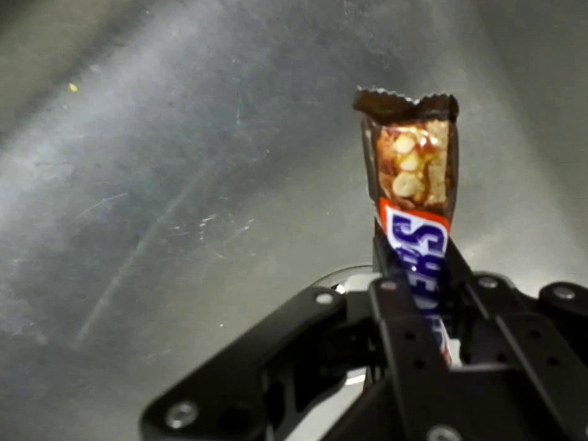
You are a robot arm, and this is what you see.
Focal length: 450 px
The camera sees the spot at pixel [135, 314] at a depth of 11 inches.
Measured from the camera, the spot at pixel [447, 413] is 3 inches away.
The range from the camera to the spot at pixel [172, 331] is 12 inches.
Of the spot at pixel [228, 287] and the spot at pixel [104, 17], the camera is closer to the spot at pixel [104, 17].
The distance between the lens and the spot at pixel [288, 166] is 10 inches.
From the lens, the spot at pixel [432, 90] is about 10 inches away.
